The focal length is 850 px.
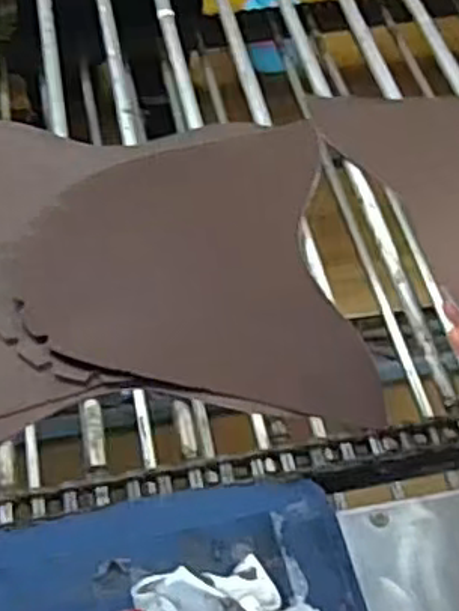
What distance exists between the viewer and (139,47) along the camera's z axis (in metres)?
0.745

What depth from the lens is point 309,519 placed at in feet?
1.625

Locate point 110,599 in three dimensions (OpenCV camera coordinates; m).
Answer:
(-0.063, 0.153, 0.458)

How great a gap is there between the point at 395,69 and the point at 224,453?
39.4 cm

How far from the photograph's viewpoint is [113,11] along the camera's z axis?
30.47 inches

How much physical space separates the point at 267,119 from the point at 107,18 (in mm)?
187

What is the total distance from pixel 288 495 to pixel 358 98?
14.27 inches

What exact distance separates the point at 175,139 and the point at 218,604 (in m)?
0.380

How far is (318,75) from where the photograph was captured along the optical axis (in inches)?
29.13

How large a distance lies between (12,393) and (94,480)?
0.254ft

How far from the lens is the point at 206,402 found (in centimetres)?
55.3

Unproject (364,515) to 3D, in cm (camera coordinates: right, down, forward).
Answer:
(7.7, 11.9, 50.3)

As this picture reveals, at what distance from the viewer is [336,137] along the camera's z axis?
689 millimetres

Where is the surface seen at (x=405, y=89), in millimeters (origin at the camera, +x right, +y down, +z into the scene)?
(153, -189, 741)

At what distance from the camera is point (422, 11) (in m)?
0.780

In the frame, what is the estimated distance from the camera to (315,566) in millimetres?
478

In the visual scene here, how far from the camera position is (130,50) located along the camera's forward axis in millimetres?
740
